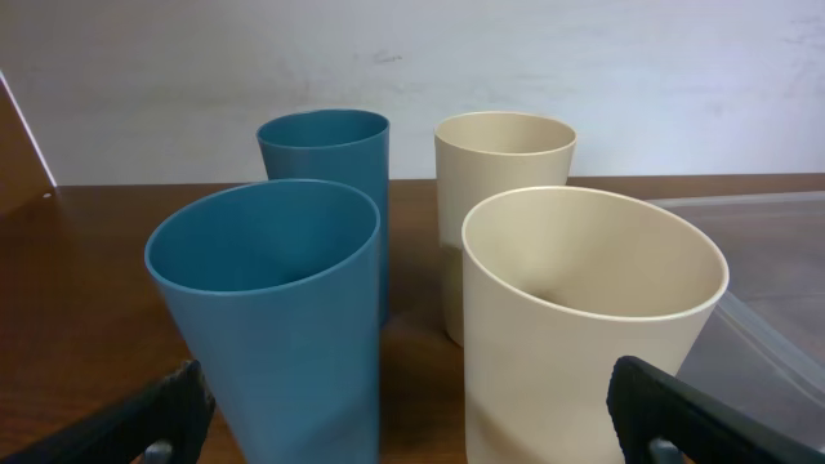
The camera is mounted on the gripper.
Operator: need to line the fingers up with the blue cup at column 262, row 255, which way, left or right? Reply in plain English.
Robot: Left, that's it.
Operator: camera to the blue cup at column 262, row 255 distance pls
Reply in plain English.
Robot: Somewhere near 8.2 in.
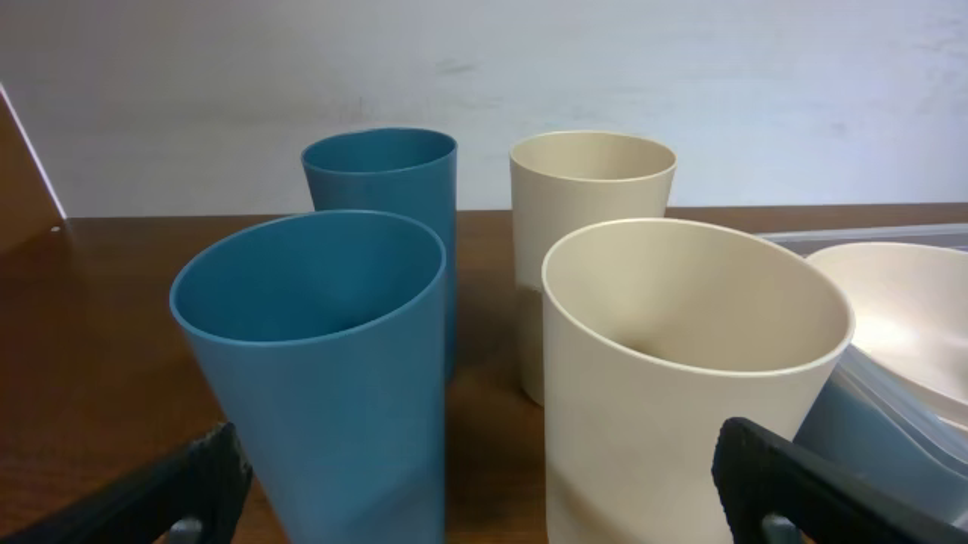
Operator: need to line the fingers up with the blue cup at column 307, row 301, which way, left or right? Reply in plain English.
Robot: Left, that's it.
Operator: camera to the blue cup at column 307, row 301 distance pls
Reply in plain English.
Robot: Somewhere near 8.2 in.
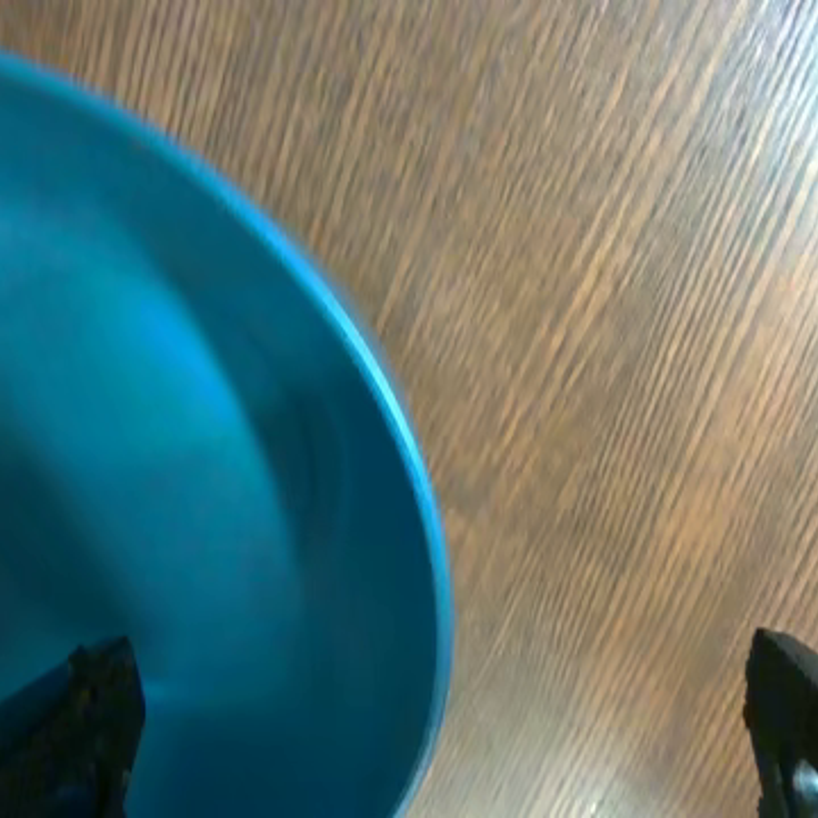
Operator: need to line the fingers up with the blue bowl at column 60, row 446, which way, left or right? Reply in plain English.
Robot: Left, that's it.
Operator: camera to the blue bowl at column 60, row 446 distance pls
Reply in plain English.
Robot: Somewhere near 7.0 in.
